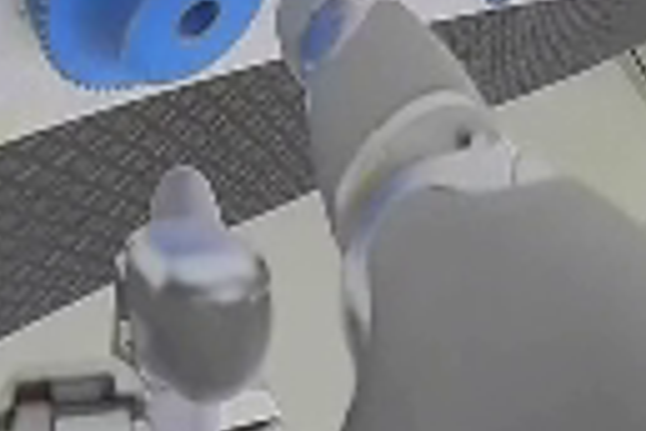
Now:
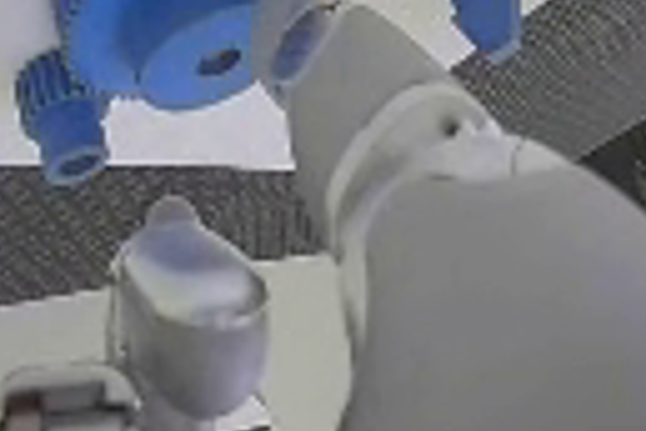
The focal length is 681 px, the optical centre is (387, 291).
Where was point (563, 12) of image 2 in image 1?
out of view
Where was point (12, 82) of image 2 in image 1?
out of view
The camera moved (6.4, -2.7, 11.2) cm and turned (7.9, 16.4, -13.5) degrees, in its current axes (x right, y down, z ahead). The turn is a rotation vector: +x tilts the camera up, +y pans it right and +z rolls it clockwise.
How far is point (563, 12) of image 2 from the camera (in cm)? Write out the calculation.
Match in image 1: out of view, so can't triangulate
Depth ~ 28.8 cm
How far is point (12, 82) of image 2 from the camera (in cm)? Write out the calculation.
Match in image 1: out of view, so can't triangulate
Depth ~ 15.2 cm
